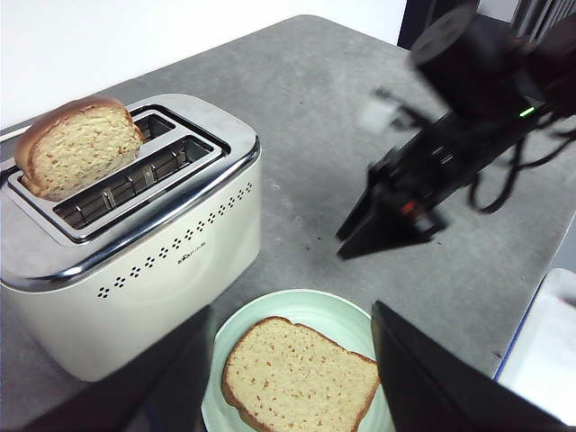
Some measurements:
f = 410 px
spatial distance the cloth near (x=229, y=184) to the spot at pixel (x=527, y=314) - cloth not found
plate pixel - (x=225, y=342)
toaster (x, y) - (x=135, y=251)
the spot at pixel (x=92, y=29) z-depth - 721mm
